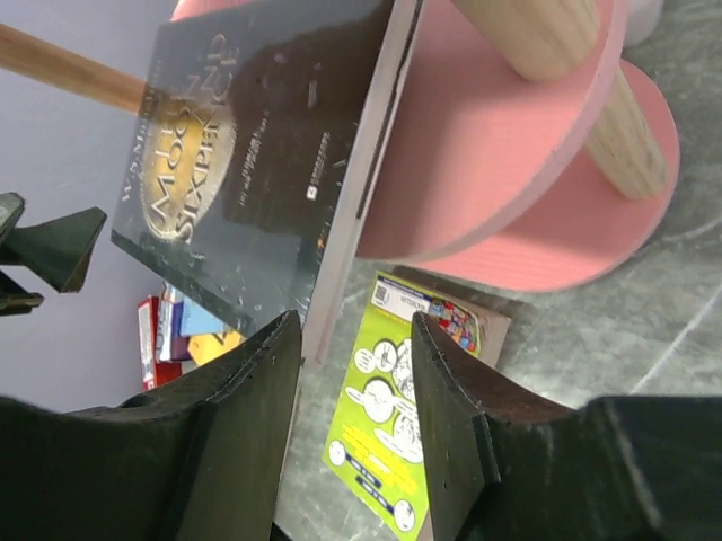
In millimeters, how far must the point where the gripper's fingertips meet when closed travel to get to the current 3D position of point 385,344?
255

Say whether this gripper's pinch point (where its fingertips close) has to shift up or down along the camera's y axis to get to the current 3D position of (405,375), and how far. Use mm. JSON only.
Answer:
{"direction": "down", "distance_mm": 72}

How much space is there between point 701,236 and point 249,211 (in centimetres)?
27.4

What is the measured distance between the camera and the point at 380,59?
0.151m

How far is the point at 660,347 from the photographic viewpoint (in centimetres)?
28.5

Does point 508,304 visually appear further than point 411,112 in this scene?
Yes

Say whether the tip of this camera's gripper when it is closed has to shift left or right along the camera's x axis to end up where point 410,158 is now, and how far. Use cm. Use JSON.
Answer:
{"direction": "right", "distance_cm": 2.2}

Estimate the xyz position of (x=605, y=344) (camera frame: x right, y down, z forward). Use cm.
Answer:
(16.3, 5.2, 30.6)

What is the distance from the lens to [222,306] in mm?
197

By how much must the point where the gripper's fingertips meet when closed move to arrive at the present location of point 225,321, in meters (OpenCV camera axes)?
(-0.058, 0.005, 0.045)

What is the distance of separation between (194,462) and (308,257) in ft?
0.350

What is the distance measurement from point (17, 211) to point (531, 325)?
0.367m

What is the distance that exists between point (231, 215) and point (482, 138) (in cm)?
11.3

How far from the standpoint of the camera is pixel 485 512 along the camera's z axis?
0.204 ft

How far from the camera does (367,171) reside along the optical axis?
0.160m

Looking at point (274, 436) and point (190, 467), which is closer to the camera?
point (190, 467)

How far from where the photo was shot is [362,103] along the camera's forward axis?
0.504 feet

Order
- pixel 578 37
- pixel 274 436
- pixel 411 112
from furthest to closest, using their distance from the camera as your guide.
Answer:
1. pixel 411 112
2. pixel 578 37
3. pixel 274 436

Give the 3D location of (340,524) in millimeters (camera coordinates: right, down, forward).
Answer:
(-30, 256, 441)

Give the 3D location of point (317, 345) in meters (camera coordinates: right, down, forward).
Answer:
(-0.020, 0.029, 0.170)

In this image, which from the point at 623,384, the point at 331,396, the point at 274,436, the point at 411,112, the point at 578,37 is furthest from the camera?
the point at 331,396

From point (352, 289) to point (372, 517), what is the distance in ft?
0.726

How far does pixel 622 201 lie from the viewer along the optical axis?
0.930 feet

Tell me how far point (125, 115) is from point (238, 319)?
62.7 centimetres

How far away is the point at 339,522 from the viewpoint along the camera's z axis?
1.450 feet

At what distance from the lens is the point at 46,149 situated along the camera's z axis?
606 mm

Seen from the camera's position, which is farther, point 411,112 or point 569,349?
point 569,349
